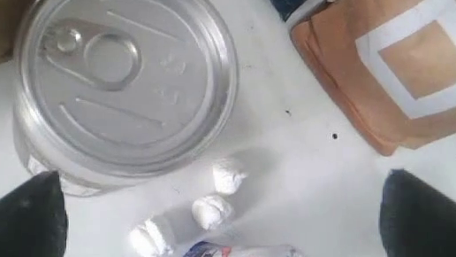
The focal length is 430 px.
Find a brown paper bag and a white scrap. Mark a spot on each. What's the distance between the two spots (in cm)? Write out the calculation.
Brown paper bag: at (406, 51), depth ≈ 26.4 cm
White scrap: at (213, 211), depth ≈ 25.5 cm
Difference in the image plane ≈ 14.9 cm
Depth difference = 26.4 - 25.5 = 0.9 cm
Straight-line distance = sqrt(difference in the image plane^2 + depth difference^2) = sqrt(14.9^2 + 0.9^2) = 14.9 cm
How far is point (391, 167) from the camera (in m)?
0.34
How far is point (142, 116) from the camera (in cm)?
14.4
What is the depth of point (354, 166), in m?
0.32
